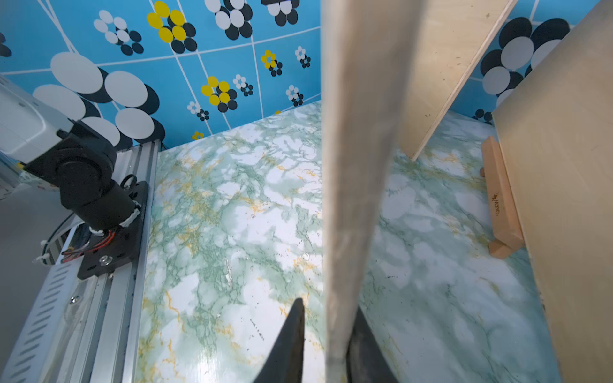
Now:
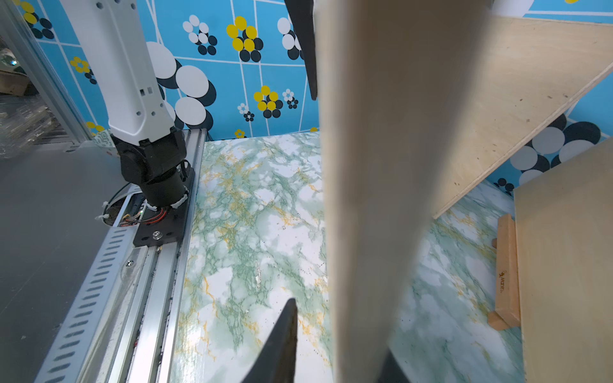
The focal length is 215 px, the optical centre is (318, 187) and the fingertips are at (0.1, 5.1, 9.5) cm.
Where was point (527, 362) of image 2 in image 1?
[539, 281]
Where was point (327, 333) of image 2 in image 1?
[314, 313]
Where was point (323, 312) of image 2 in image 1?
[306, 292]
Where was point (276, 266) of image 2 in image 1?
[249, 257]
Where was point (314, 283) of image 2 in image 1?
[293, 264]
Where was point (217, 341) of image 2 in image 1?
[186, 358]
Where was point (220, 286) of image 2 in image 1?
[185, 296]
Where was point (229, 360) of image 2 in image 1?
[202, 375]
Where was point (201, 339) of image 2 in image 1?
[167, 361]
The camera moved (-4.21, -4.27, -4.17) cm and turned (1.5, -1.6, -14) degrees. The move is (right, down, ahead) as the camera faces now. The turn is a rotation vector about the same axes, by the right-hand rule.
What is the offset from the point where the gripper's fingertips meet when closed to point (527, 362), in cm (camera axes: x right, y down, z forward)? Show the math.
In image 1: (539, 281)
Lens distortion: small, but non-square pixels can throw off triangulation
Depth by eye: about 21.5 cm
Right of the camera: about 20.9 cm
Down from the camera: about 16.5 cm
Offset = (right, down, depth) - fingertips = (20.9, 16.5, 21.5) - (0.1, 5.1, 9.5) = (20.8, 11.4, 12.0) cm
Between the fingers? no
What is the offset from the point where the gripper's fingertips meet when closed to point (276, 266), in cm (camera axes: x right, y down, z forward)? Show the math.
In image 1: (249, 257)
Lens distortion: small
With the camera's turn undone = (249, 257) rotated by (-1.5, 1.6, 14) degrees = (240, 244)
Parallax in x = 240 - 276 = -36 px
Pixels from centre = 240 - 318 = -78 px
Depth = (focal length * move right - pixels from centre * move ahead) / parallax = (215 * (-4.21) - (-78) * (-4.17)) / (-36) = (-905.15 - 325.26) / (-36) = -1230.41 / (-36) = 34.2 cm
Right of the camera: about -6.6 cm
Down from the camera: about 11.8 cm
Offset = (right, down, depth) - fingertips = (-6.6, 11.8, 34.2) - (0.1, 5.1, 9.5) = (-6.7, 6.7, 24.7) cm
Between the fingers? no
